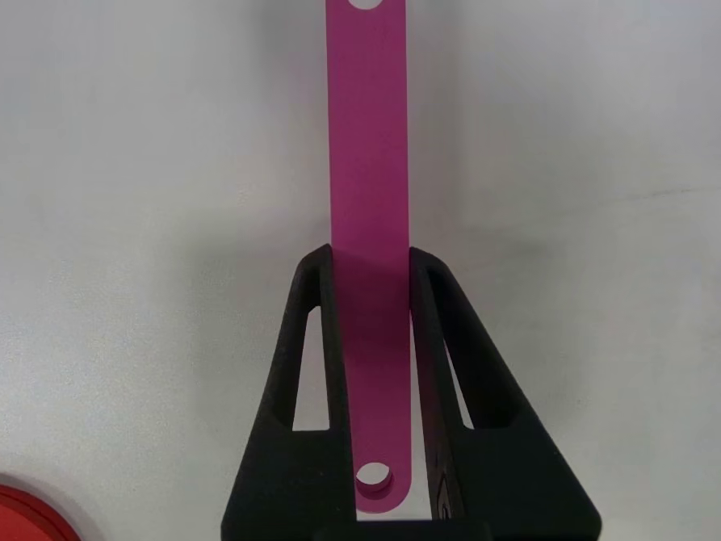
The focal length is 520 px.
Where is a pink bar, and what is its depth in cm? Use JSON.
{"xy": [369, 162], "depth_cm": 11.6}
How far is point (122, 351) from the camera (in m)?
0.145
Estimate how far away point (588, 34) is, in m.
0.141
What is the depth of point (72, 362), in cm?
14.6
